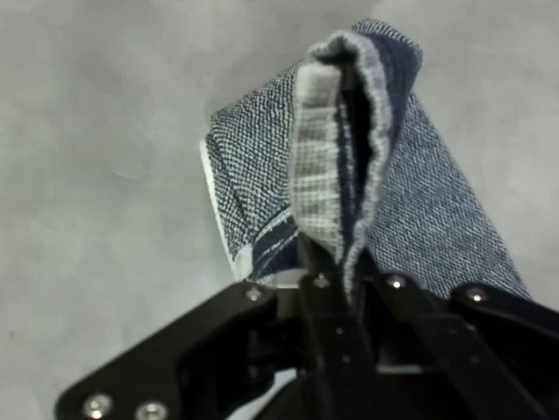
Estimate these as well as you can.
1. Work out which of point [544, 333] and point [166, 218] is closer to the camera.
Point [544, 333]
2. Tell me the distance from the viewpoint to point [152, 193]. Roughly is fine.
0.42 m
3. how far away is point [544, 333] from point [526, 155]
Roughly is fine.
0.35 m
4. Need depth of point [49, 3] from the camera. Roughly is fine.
0.39 m
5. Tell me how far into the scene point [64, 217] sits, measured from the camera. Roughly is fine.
0.42 m
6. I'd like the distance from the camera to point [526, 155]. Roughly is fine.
0.41 m
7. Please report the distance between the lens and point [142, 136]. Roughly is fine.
0.41 m
